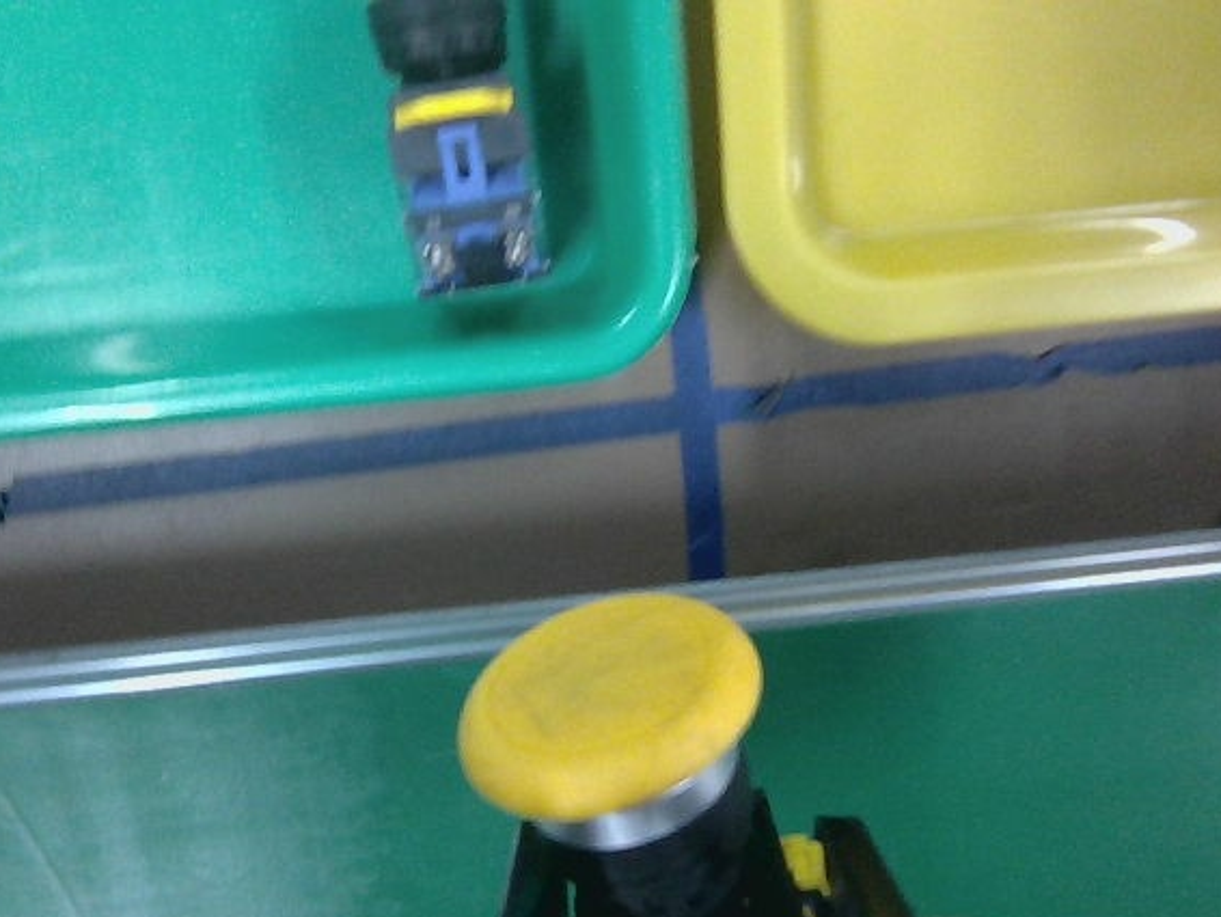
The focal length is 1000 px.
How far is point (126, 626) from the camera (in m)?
0.27
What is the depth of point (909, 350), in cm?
26.2
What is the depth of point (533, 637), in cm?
16.0
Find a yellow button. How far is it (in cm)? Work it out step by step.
Location: (622, 695)
Edges: (461, 750), (758, 661)
Size in the image = √((758 − 461)² + (750 − 661)²) = 310 px
True size ≈ 4.5 cm
Depth = focal length × true size ÷ size in the image = 1000 × 4.5 ÷ 310 = 14.5 cm
